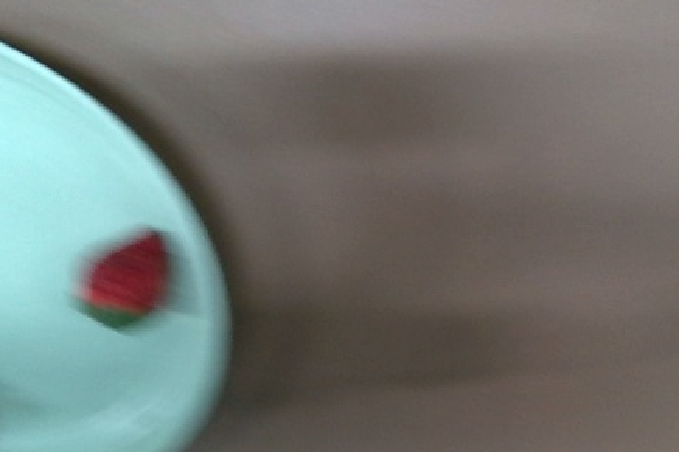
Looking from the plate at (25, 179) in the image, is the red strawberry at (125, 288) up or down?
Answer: Down.
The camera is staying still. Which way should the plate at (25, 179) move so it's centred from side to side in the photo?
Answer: Right.
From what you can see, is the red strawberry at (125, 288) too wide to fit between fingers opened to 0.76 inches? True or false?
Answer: True.
